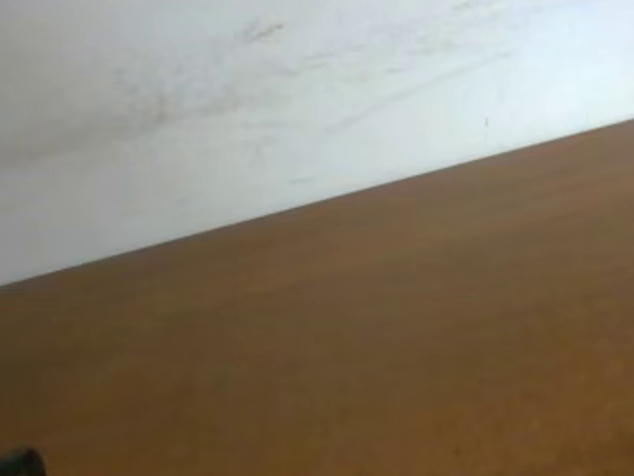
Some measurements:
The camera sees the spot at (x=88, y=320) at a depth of 550mm.
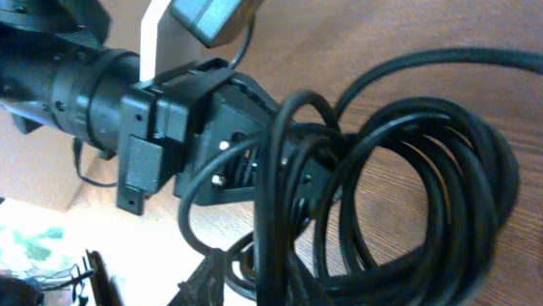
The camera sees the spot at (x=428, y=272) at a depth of 102mm.
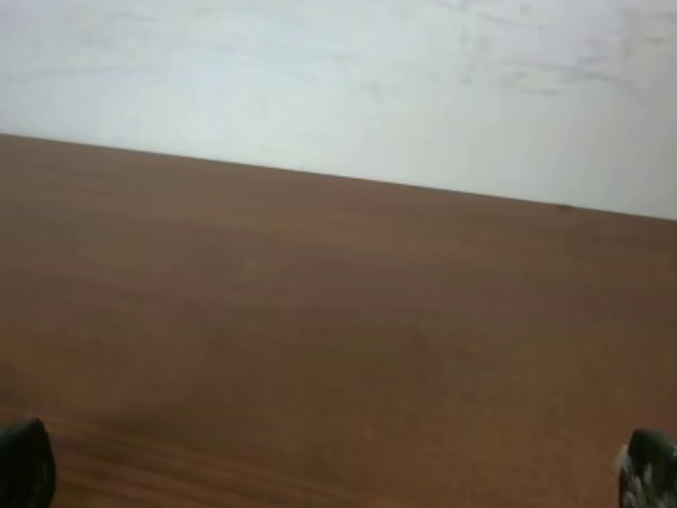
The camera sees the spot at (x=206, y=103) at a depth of 626mm.
